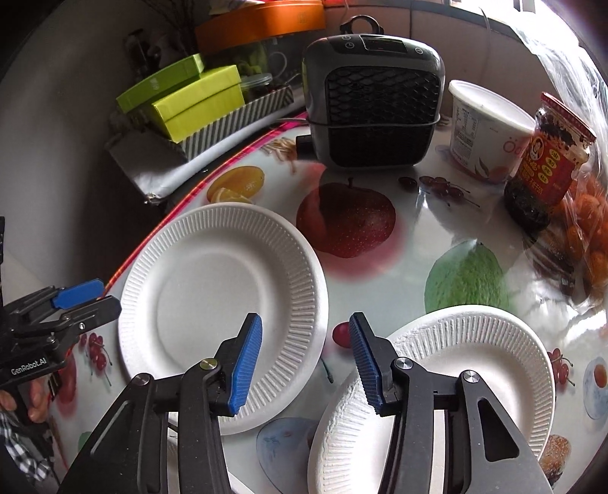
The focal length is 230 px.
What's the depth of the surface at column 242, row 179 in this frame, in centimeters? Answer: About 23.4 cm.
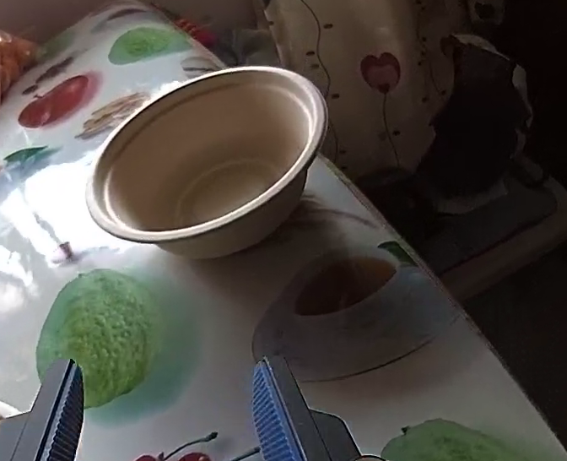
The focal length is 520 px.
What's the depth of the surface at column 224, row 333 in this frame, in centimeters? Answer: About 23.4 cm.
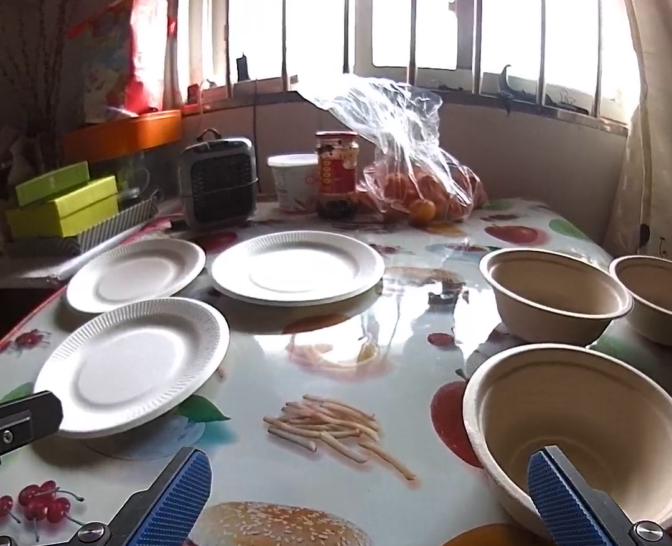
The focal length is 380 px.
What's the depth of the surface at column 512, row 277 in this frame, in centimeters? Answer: About 31.5 cm.
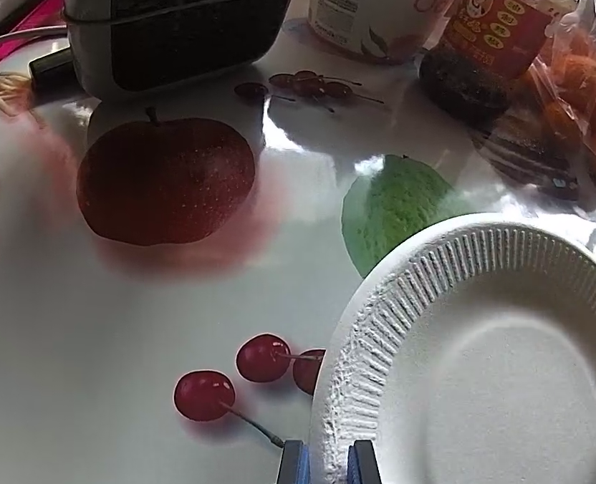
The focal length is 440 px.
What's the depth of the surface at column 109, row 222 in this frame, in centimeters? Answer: About 17.3 cm.
